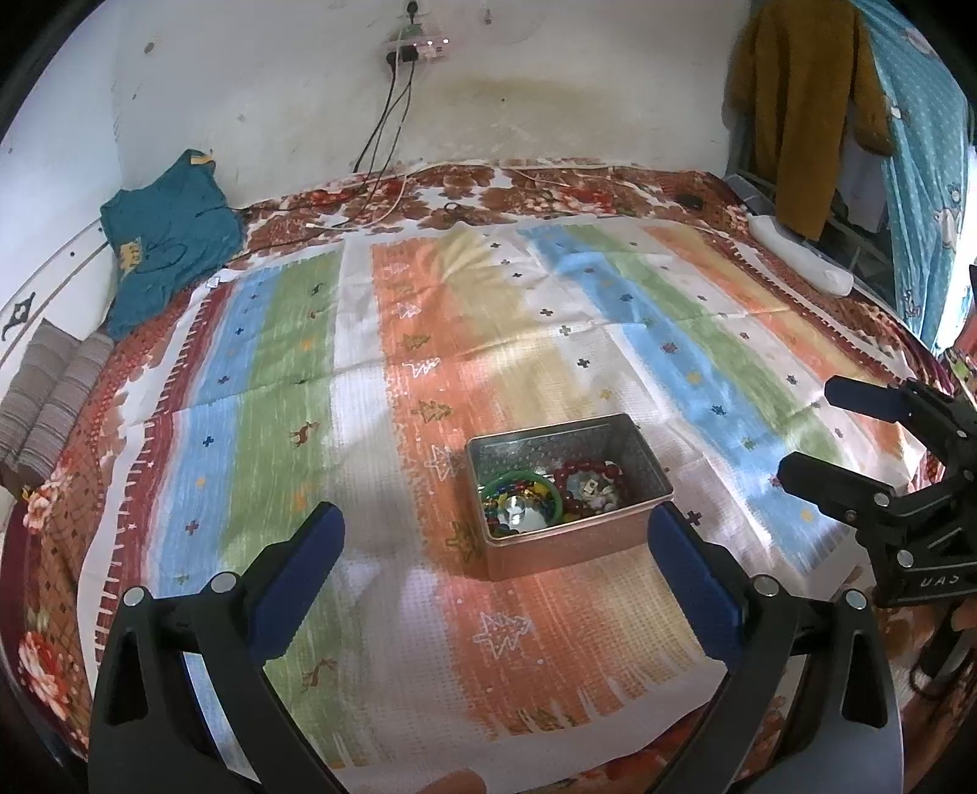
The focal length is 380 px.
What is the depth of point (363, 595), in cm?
24.4
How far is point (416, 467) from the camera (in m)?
0.33
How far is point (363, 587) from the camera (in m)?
0.25
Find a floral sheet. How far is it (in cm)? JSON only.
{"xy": [337, 367], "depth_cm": 42.6}
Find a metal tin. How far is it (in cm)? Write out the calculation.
Location: (615, 439)
Edge pixels: (559, 423), (583, 561)
Apparent size = √((583 − 559)² + (561 − 423)²) = 140 px
Real size ≈ 11.1 cm
Distance = focal length × real size / apparent size = 380 × 11.1 / 140 = 30.1 cm
